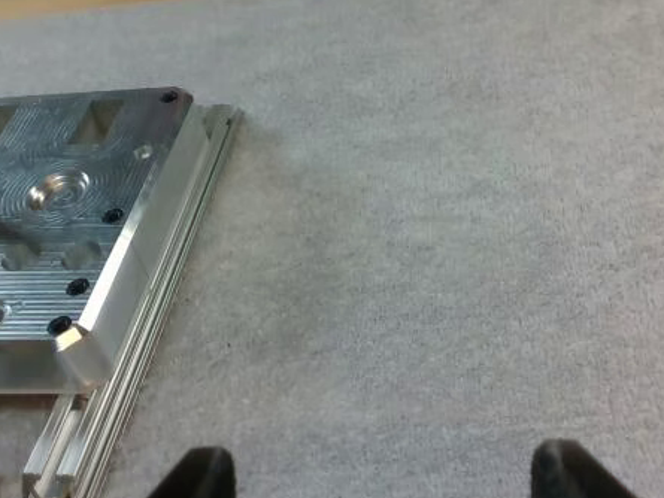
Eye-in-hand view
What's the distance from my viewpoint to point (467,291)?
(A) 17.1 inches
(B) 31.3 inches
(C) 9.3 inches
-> A
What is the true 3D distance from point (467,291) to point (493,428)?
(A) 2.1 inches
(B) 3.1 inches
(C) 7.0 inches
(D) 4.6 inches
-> B
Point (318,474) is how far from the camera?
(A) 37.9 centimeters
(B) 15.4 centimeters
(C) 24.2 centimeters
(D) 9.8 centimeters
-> A
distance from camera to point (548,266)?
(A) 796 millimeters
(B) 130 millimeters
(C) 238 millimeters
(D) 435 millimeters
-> D
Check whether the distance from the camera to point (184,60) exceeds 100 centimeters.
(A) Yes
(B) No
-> B
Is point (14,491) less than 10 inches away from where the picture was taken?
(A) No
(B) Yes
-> A
